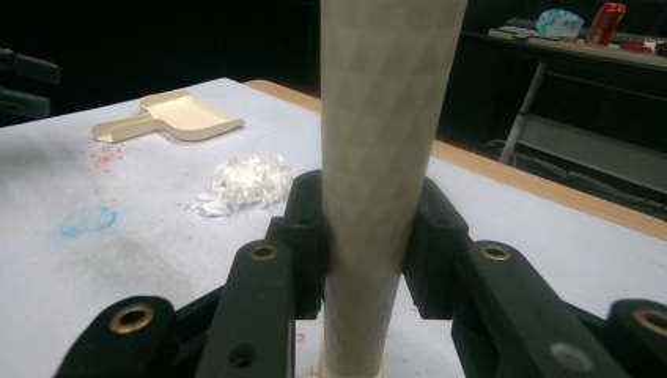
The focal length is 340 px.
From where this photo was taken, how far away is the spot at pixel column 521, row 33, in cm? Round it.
112
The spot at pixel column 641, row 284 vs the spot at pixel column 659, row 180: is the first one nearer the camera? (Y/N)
Y
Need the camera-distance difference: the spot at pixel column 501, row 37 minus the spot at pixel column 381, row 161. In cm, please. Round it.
100
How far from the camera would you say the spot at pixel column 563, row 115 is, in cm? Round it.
148
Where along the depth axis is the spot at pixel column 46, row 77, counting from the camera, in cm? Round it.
41
